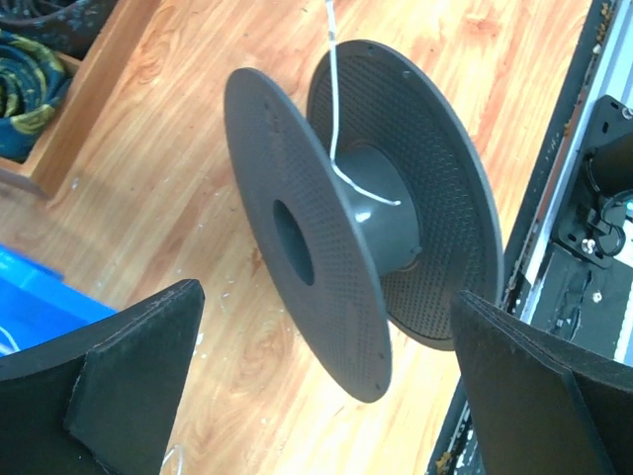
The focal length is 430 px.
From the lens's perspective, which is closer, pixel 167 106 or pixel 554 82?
pixel 167 106

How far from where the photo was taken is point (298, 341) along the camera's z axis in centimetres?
34.5

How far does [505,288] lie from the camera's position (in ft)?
1.36

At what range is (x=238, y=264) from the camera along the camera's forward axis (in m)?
0.34

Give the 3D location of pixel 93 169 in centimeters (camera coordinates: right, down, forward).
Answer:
(-17.3, -5.3, 33.5)

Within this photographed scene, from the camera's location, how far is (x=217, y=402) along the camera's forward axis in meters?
0.32

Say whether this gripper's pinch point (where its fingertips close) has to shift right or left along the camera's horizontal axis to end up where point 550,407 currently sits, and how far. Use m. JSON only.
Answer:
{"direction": "right", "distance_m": 0.042}

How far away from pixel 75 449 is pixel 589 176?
1.632 feet

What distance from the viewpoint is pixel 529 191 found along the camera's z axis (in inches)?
17.13

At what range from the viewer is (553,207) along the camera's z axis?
43.2 centimetres

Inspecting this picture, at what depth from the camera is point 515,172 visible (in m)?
0.43

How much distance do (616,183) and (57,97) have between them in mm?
485

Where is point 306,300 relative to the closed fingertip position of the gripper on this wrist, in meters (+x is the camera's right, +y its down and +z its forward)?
(-0.009, 0.018, 0.111)

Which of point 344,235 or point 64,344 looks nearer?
point 64,344

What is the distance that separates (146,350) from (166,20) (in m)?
0.36

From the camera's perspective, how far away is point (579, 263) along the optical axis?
1.384ft

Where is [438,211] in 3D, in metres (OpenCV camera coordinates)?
(0.062, -0.013, 0.215)

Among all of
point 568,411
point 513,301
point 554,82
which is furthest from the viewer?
point 554,82

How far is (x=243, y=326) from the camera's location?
335mm

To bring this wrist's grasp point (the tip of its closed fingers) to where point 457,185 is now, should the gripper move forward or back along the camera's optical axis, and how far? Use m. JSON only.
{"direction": "forward", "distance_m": 0.046}

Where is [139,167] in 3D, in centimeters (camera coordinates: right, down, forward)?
(-14.1, -5.5, 34.4)

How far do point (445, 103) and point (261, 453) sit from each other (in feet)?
0.90

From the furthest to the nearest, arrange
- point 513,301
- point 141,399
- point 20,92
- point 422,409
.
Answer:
point 513,301 → point 422,409 → point 20,92 → point 141,399

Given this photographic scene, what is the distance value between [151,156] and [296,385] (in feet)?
0.71

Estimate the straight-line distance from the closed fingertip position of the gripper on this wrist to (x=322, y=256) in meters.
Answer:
0.06

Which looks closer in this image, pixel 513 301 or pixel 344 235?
pixel 344 235

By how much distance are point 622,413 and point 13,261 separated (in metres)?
0.24
